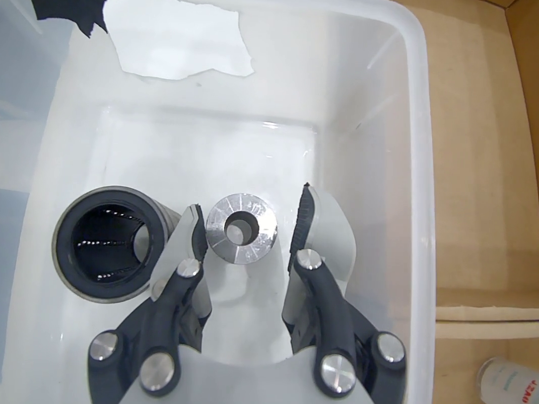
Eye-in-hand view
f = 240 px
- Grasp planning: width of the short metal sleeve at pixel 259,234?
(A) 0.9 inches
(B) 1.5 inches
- B
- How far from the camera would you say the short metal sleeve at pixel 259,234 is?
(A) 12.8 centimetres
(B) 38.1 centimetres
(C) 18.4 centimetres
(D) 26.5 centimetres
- A
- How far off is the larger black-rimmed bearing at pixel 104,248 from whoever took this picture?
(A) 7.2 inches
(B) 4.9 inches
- B
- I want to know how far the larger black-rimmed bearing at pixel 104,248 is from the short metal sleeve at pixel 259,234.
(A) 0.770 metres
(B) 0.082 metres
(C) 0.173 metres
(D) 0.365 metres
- B
